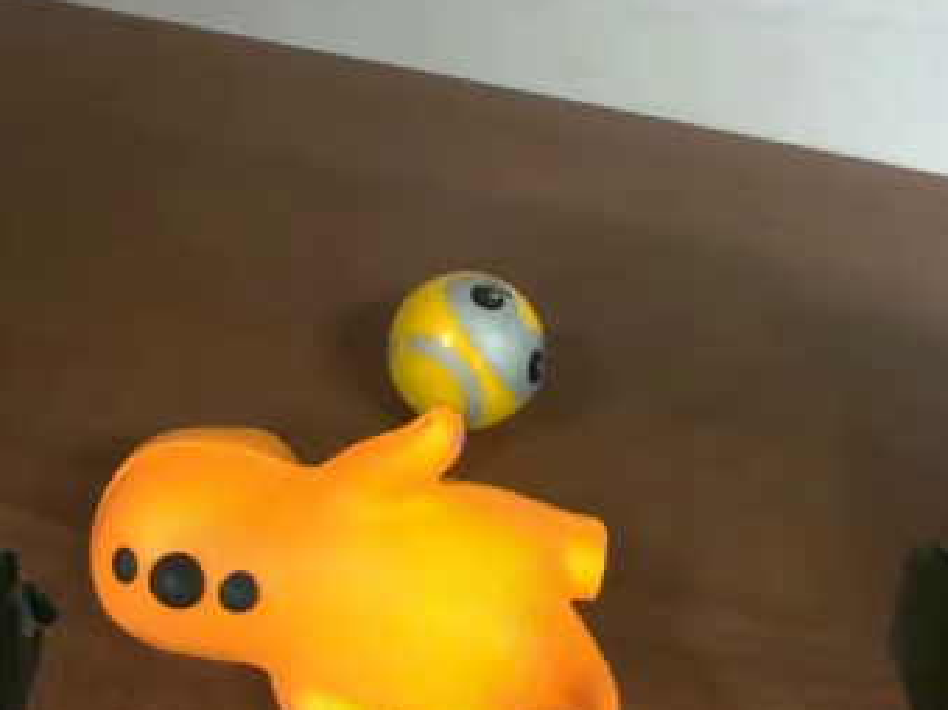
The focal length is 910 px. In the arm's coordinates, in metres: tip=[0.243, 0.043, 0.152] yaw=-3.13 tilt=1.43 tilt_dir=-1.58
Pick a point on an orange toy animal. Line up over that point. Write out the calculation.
Orange toy animal: pixel (367, 577)
Spot straight below the gripper: below the image
Offset right in the image ≈ -0.011 m
Offset up in the image ≈ 0.077 m
Image right, in the arm's axes = (cos(yaw), sin(yaw)) = (cos(-3.13), sin(-3.13)) = (-1.000, -0.012)
Image up, in the arm's axes = (-sin(yaw), cos(yaw)) = (0.012, -1.000)
Move = offset right × image right + offset up × image up = -0.011 × (-1.000, -0.012) + 0.077 × (0.012, -1.000) = (0.012, -0.077) m
New position = tip + move = (0.243, 0.043) + (0.012, -0.077) = (0.255, -0.034) m
Length of the move = √(0.012² + (-0.077)²) = 0.078 m
Lined up to begin with (within 0.02 m)? 0.078 ≥ 0.02, so no
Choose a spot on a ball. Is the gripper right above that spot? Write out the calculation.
Ball: pixel (465, 336)
Spot straight below the gripper: below the image
Offset right in the image ≈ 0.012 m
Offset up in the image ≈ 0.182 m
Image right, in the arm's axes = (cos(yaw), sin(yaw)) = (cos(-3.13), sin(-3.13)) = (-1.000, -0.012)
Image up, in the arm's axes = (-sin(yaw), cos(yaw)) = (0.012, -1.000)
Move = offset right × image right + offset up × image up = 0.012 × (-1.000, -0.012) + 0.182 × (0.012, -1.000) = (-0.010, -0.182) m
New position = tip + move = (0.243, 0.043) + (-0.010, -0.182) = (0.233, -0.139) m
Length of the move = √((-0.010)² + (-0.182)²) = 0.182 m
Lined up (within 0.02 m)? 0.182 ≥ 0.02, so no
